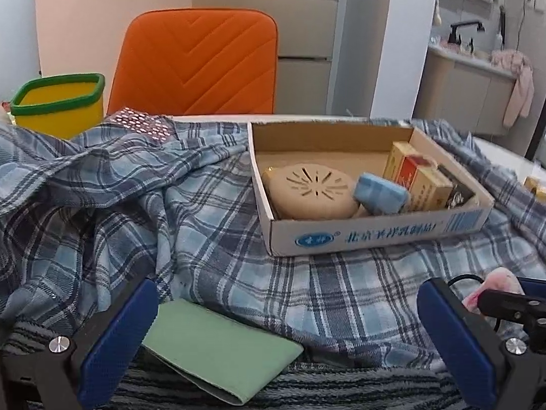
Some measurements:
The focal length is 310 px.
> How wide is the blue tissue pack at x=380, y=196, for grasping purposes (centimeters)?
around 4.3cm
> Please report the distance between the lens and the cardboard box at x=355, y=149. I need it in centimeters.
around 41.6cm
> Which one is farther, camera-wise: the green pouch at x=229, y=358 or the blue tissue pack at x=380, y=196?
the blue tissue pack
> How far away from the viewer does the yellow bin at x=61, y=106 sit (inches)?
around 11.8in
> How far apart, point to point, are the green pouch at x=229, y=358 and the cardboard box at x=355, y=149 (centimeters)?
around 33.5cm
